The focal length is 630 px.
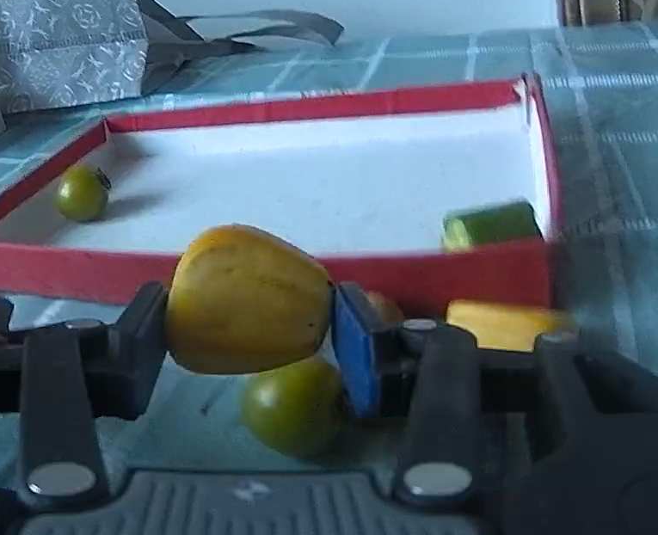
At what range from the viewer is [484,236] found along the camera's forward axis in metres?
0.255

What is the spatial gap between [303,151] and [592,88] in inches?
8.98

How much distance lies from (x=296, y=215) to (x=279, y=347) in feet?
0.769

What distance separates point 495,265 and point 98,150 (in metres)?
0.329

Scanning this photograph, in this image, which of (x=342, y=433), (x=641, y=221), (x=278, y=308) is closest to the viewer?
(x=278, y=308)

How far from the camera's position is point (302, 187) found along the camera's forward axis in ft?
1.258

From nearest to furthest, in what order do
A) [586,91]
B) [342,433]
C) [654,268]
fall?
[342,433] < [654,268] < [586,91]

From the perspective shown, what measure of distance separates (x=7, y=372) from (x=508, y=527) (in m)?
0.070

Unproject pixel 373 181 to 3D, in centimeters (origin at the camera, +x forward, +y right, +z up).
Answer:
(37.5, 2.6, 5.0)

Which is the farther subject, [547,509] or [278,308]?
[278,308]

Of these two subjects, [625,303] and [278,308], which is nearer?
[278,308]

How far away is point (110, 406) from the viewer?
9.5 centimetres

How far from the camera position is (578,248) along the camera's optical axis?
0.950 feet

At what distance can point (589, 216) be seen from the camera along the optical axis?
0.310 m

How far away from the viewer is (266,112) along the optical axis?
43.8 centimetres

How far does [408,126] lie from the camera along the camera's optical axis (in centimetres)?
41.5

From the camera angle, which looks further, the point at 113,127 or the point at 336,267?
the point at 113,127

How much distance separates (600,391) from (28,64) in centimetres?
65.7

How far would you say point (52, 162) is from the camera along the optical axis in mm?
408

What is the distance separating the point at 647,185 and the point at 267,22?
469 mm

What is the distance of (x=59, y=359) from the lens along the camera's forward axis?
0.272ft

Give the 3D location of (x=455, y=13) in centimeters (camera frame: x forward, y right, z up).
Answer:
(75.0, 16.5, 31.1)

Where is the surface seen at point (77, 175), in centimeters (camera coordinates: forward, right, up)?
(37.3, -15.5, 5.4)
